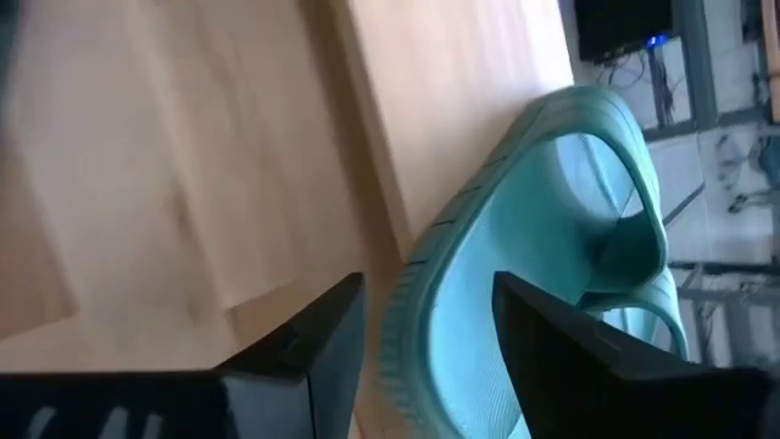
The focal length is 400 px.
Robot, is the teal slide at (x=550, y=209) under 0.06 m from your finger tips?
No
